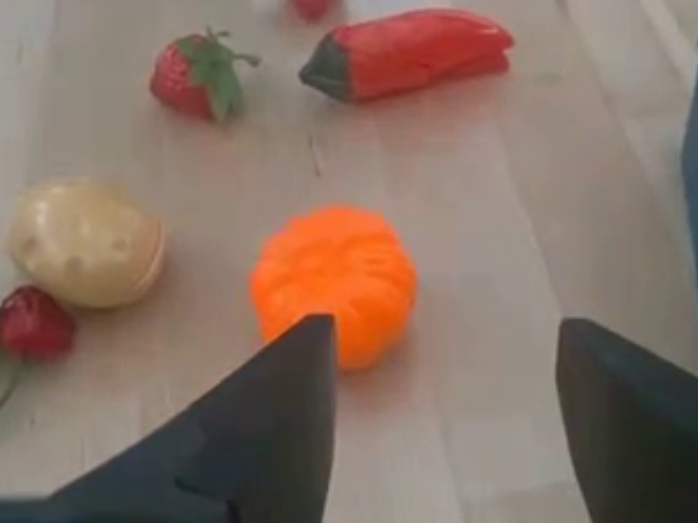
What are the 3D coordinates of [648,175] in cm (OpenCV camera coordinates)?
(11.4, -3.3, 27.6)

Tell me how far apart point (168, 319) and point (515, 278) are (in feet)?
0.40

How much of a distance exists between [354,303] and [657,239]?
120mm

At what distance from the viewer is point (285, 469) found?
0.08m

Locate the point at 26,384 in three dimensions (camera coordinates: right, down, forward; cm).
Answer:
(-10.6, 4.0, 25.0)

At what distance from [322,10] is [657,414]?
30.5 centimetres

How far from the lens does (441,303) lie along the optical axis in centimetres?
25.3

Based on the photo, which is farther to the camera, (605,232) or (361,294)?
(605,232)

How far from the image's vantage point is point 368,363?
22.5cm

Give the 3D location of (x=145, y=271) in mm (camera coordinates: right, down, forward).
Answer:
(-66, 3, 246)

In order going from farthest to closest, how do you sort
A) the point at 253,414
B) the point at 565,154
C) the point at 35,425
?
1. the point at 565,154
2. the point at 35,425
3. the point at 253,414

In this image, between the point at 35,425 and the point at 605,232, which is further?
the point at 605,232

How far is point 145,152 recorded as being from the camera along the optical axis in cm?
30.5

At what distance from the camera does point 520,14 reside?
1.096 feet

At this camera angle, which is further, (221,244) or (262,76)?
(262,76)

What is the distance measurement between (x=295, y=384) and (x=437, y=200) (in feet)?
0.67

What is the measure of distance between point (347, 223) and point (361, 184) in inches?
2.38

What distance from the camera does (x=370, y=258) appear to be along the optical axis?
0.720ft

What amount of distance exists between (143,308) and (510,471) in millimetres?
135

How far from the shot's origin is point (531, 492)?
21.5 cm

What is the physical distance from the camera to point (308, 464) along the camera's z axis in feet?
0.28

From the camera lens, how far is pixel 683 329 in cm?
23.9

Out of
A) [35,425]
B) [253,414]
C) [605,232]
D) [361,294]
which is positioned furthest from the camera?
[605,232]
